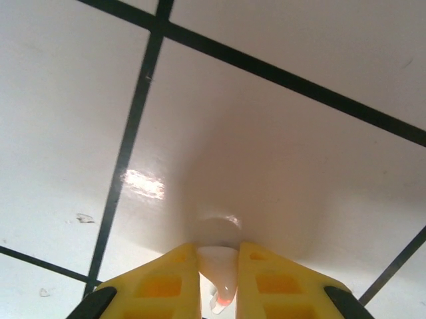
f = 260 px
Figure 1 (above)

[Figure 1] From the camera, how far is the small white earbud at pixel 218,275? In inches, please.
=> 3.6 inches.
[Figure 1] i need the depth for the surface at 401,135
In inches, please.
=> 2.9 inches.
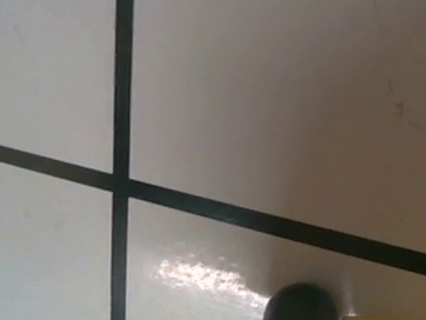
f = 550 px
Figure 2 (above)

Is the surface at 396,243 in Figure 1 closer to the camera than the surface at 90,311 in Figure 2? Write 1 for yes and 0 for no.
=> 1
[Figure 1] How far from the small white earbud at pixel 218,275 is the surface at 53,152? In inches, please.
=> 2.7 inches.
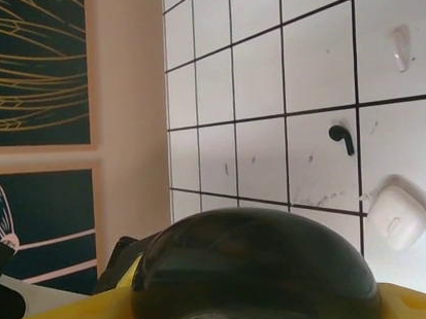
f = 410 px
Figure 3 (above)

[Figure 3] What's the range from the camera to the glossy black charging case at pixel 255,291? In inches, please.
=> 2.8 inches.
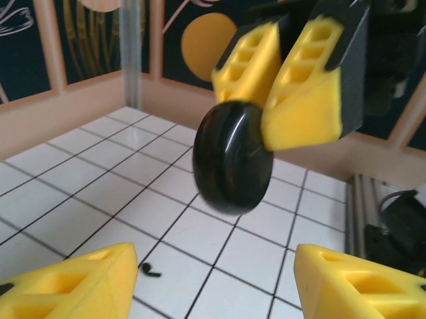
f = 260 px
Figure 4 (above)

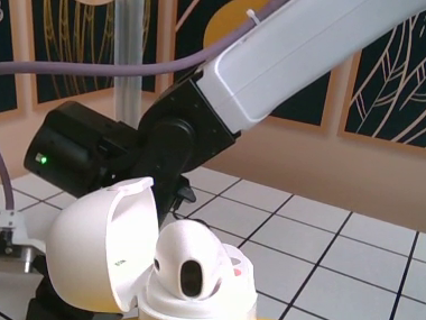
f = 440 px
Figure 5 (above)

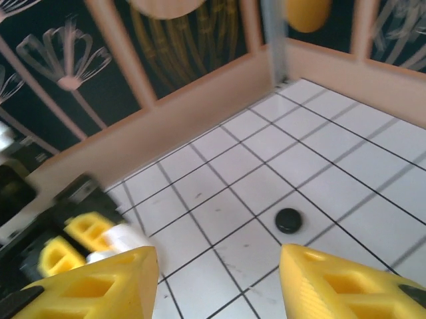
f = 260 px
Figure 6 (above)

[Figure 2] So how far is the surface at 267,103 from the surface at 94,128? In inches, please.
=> 1.5 inches.
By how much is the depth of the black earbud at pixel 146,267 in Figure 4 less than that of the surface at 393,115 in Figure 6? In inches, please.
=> 8.1 inches.
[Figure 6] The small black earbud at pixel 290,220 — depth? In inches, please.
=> 18.2 inches.
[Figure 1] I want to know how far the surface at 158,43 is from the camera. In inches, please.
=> 2.7 inches.
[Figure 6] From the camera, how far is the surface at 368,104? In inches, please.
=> 25.3 inches.
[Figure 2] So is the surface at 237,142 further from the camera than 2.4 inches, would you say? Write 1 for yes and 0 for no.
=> 1
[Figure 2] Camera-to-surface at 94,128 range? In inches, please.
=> 4.3 inches.
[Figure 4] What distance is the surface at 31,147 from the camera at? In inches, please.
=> 24.4 inches.
